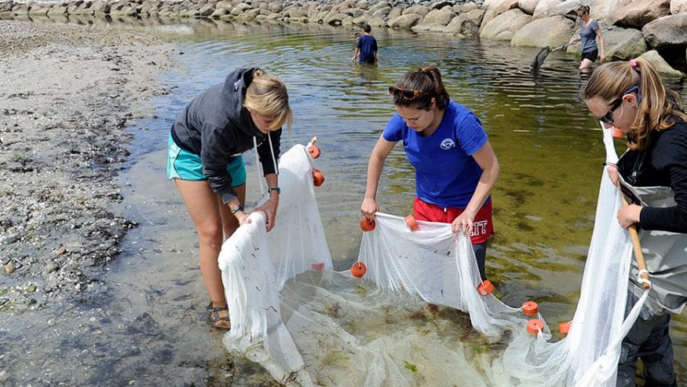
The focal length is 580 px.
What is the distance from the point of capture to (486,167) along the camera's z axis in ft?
10.6

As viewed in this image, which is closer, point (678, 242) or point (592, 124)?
point (678, 242)

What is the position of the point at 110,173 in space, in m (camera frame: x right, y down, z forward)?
(-2.55, -0.22, 6.64)

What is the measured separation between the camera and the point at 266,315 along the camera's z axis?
332 centimetres

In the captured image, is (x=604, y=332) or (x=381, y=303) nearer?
(x=604, y=332)

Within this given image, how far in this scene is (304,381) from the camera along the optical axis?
3153mm

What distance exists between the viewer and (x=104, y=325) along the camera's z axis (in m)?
3.82

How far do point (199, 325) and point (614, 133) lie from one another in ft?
9.03

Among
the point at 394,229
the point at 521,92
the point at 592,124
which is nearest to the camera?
the point at 394,229

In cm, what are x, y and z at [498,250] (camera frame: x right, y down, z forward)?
(130, 48, 481)

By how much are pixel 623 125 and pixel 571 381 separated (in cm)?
129

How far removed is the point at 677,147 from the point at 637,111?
0.70 ft

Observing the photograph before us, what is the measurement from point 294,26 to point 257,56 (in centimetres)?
963

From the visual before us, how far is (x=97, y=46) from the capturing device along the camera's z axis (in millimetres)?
17889

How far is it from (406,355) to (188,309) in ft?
5.12

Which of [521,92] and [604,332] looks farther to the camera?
[521,92]

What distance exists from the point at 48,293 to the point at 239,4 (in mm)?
30674

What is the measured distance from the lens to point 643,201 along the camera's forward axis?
2421 millimetres

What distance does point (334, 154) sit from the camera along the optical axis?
7.49m

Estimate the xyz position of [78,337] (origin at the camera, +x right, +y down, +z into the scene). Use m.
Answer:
(-1.61, 0.88, 3.68)

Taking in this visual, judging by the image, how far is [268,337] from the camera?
132 inches

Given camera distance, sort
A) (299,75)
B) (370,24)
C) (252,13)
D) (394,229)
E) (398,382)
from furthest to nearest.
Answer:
(252,13), (370,24), (299,75), (394,229), (398,382)

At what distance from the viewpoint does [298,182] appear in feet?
12.8
